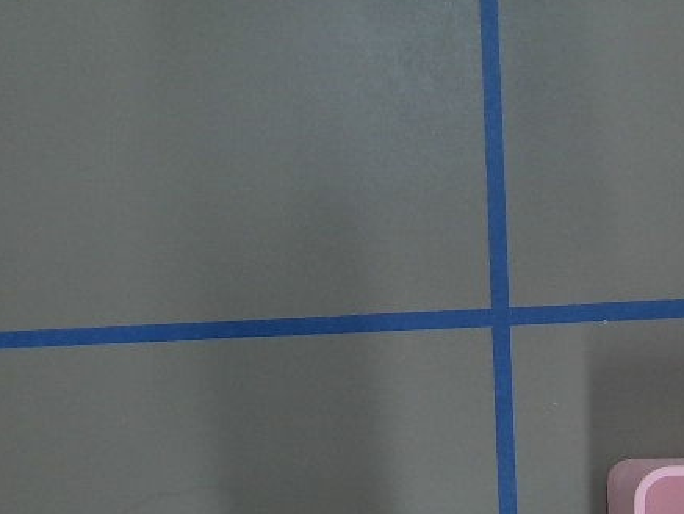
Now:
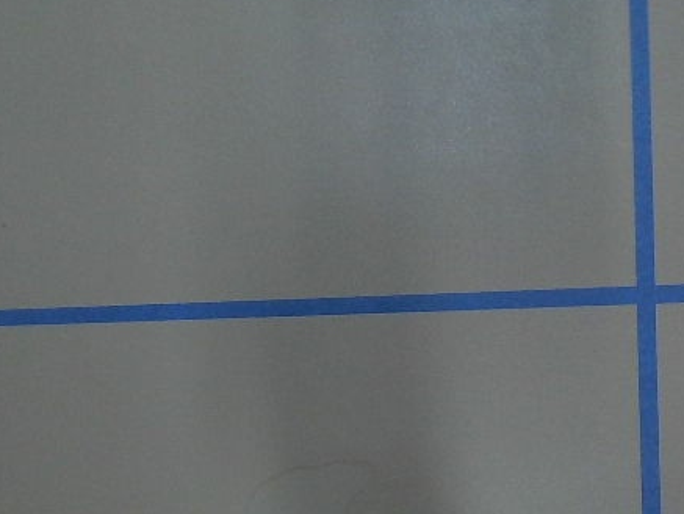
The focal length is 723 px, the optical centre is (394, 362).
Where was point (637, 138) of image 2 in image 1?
[490, 163]
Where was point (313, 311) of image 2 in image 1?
[176, 336]
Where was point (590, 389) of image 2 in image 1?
[449, 410]
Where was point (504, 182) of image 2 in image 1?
[362, 206]
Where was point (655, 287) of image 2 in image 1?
[508, 309]
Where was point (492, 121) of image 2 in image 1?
[349, 146]
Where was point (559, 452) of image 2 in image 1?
[419, 473]
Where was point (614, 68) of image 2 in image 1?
[467, 93]
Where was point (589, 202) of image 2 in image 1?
[445, 226]
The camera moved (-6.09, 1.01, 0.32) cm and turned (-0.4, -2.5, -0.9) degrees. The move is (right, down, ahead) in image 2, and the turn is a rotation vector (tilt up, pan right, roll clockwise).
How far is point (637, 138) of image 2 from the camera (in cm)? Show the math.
Same point in image 1: (490, 163)
Lens distortion: small
Without the rotation = (490, 163) rotated by (0.4, 2.5, 0.9) degrees = (526, 158)
Disparity in x = 526 - 637 = -111 px
Pixels from centre = 526 - 394 = 132 px
Depth = (focal length * move right - pixels from centre * move ahead) / disparity = (723 * (-6.09) - 132 * 0.32) / (-111) = (-4403.07 - 42.24) / (-111) = -4445.31 / (-111) = 40.0 cm
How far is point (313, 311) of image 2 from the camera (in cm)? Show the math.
Same point in image 1: (176, 336)
Lens distortion: small
Without the rotation = (176, 336) rotated by (0.4, 2.5, 0.9) degrees = (210, 328)
Disparity in x = 210 - 313 = -103 px
Pixels from centre = 210 - 394 = -184 px
Depth = (focal length * move right - pixels from centre * move ahead) / disparity = (723 * (-6.09) - (-184) * 0.32) / (-103) = (-4403.07 - (-58.88)) / (-103) = -4344.19 / (-103) = 42.2 cm
